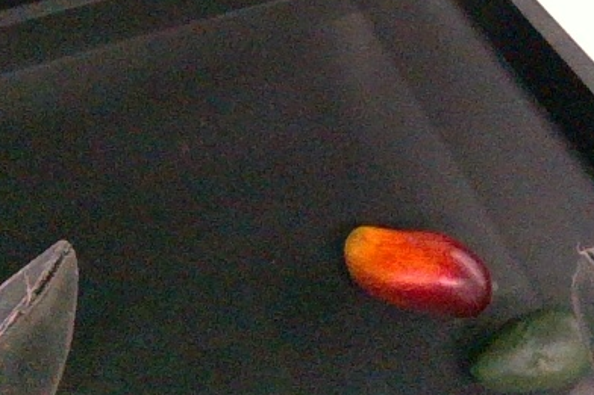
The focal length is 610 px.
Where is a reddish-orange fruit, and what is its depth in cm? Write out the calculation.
Pixel: (417, 270)
Opposite edges: (345, 258), (491, 281)
Apparent size = √((491 - 345)² + (281 - 258)²) = 148 px
Physical size ≈ 11.8 cm
Depth = focal length · physical size / apparent size = 610 · 11.8 / 148 = 48.6 cm
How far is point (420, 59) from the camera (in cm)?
68.5
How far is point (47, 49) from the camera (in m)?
0.702
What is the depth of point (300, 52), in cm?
70.4
